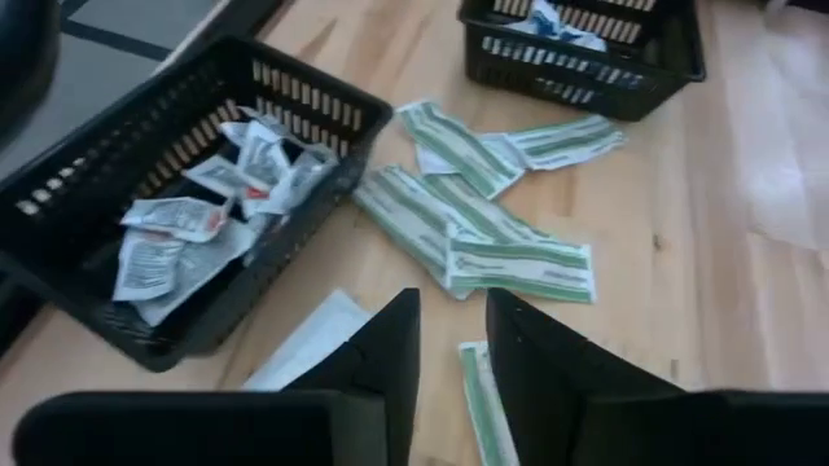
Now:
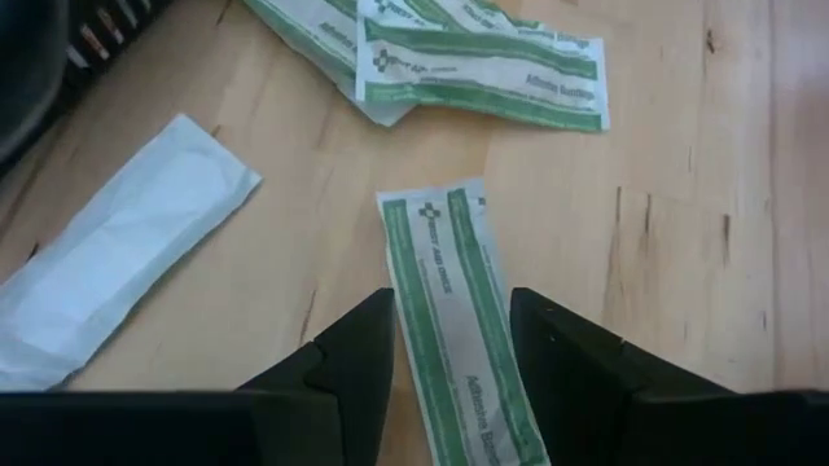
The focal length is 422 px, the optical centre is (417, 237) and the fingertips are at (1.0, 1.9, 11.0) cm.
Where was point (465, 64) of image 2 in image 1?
[508, 264]
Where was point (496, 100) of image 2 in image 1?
[526, 285]
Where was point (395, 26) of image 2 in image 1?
[468, 242]
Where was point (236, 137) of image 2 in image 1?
[368, 302]
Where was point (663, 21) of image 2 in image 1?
[626, 229]
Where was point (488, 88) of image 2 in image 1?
[522, 279]
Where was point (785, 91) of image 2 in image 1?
[705, 272]
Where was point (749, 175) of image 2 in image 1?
[686, 332]
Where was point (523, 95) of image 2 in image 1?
[543, 282]
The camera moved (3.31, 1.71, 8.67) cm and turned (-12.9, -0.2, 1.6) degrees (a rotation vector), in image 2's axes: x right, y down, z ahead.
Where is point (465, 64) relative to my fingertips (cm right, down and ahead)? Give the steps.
Same point in image 1: (508, 264)
Lens distortion: small
Without the rotation = (508, 264) rotated by (12.9, 0.2, -1.6) degrees = (510, 166)
Parallax in y = 166 - 64 = 102 px
Pixels from centre = 166 - 237 = -71 px
Depth = (focal length * move down - pixels from centre * move ahead) / parallax = (422 * 1.71 - (-71) * 8.67) / 102 = (721.62 - (-615.57)) / 102 = 1337.19 / 102 = 13.1 cm
Right of the camera = (x - centre x) * depth / focal length = (465 - 417) * 13.1 / 422 = 1.5 cm
Down from the camera = (y - centre y) * depth / focal length = (64 - 237) * 13.1 / 422 = -5.4 cm
Offset = (right, down, depth) - fingertips = (1.5, -5.4, 13.1) - (1.0, 1.9, 11.0) = (0.5, -7.3, 2.1) cm
Between the fingers? no
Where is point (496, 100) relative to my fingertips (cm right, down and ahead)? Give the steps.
Same point in image 1: (526, 285)
Lens distortion: small
Without the rotation = (526, 285) rotated by (12.9, 0.2, -1.6) degrees = (528, 186)
Parallax in y = 186 - 100 = 86 px
Pixels from centre = 186 - 237 = -51 px
Depth = (focal length * move down - pixels from centre * move ahead) / parallax = (422 * 1.71 - (-51) * 8.67) / 86 = (721.62 - (-442.17)) / 86 = 1163.79 / 86 = 13.5 cm
Right of the camera = (x - centre x) * depth / focal length = (496 - 417) * 13.5 / 422 = 2.5 cm
Down from the camera = (y - centre y) * depth / focal length = (100 - 237) * 13.5 / 422 = -4.4 cm
Offset = (right, down, depth) - fingertips = (2.5, -4.4, 13.5) - (1.0, 1.9, 11.0) = (1.5, -6.3, 2.5) cm
Between the fingers? no
